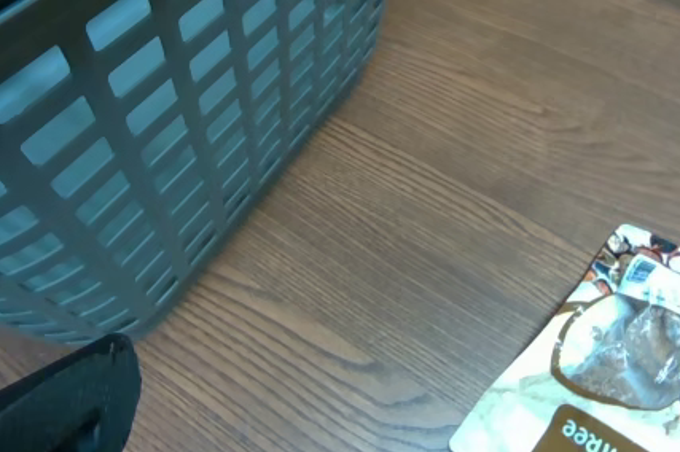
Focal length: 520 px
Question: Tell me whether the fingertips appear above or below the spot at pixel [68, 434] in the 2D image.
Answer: above

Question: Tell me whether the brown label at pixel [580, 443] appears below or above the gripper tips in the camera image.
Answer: below

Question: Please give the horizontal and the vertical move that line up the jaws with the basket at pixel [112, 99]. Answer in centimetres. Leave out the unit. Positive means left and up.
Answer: (10.3, 1.9)

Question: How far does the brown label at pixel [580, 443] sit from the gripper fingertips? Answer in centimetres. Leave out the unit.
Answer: 25.5

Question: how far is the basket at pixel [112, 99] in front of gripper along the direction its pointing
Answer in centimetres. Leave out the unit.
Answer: 10.6

